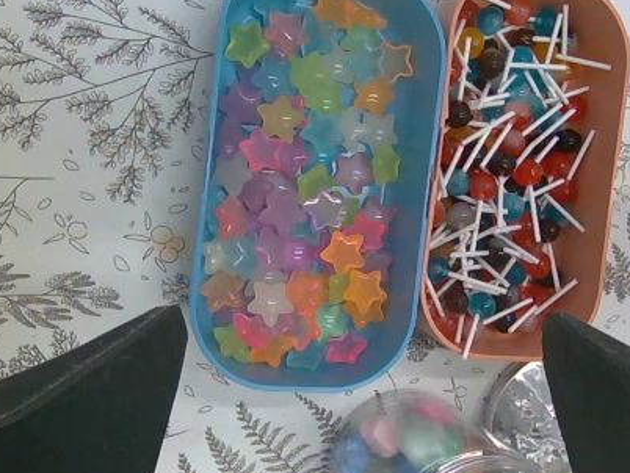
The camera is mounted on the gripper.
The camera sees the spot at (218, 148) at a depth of 0.287 meters.
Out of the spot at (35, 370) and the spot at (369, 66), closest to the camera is the spot at (35, 370).
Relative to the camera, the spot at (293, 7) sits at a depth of 0.292 meters.
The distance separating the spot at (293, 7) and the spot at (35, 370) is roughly 0.230 meters.
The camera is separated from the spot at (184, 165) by 0.297 meters.
